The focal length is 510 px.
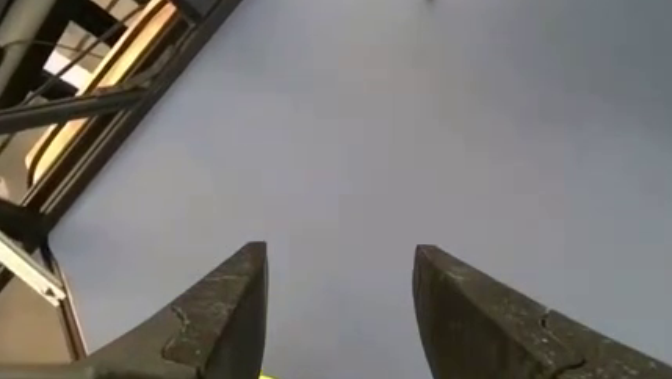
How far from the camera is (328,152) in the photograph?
450 mm

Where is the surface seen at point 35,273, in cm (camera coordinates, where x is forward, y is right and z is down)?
(56.0, -35.1, 9.8)

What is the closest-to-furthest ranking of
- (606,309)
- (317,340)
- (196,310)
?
1. (196,310)
2. (606,309)
3. (317,340)

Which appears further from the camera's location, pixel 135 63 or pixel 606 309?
pixel 135 63

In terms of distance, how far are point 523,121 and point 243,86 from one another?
290 millimetres

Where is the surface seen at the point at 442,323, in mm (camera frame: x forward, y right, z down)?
(88, 18, 23)

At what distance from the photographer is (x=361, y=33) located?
0.481 metres

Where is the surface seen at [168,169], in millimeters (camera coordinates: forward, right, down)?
(549, -188, -22)

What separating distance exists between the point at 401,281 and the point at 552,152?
0.137 meters

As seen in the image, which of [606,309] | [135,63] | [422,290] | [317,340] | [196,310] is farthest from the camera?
[135,63]

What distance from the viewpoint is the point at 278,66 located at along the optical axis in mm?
520

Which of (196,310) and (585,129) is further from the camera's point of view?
(585,129)

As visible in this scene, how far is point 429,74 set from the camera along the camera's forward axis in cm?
42.9

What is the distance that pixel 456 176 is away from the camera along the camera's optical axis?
38.6 cm

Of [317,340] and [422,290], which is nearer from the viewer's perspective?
[422,290]

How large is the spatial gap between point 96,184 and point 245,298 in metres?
0.602

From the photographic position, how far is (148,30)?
2.146ft

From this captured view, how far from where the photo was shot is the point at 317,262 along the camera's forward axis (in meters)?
0.417

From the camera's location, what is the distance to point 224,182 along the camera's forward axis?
49.9 centimetres

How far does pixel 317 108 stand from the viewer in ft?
1.555

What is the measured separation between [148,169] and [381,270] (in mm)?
318

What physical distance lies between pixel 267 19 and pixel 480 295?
52.6 centimetres

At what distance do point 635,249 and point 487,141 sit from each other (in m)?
0.118
